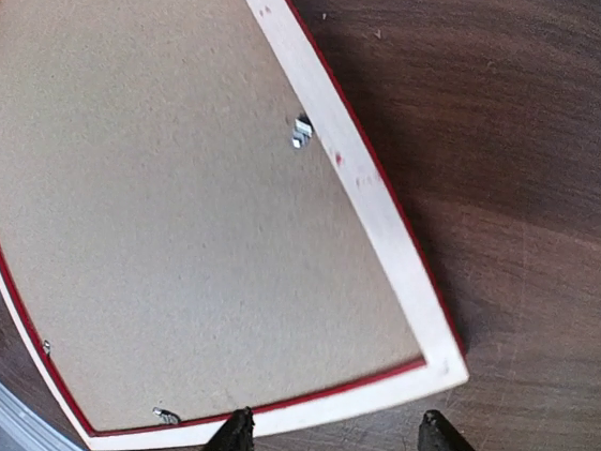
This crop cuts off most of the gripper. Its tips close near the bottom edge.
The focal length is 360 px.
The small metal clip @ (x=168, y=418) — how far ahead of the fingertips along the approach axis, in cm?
~9.4 centimeters.
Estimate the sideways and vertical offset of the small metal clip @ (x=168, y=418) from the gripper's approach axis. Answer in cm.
12.3 centimeters left, then 13.1 centimeters down.
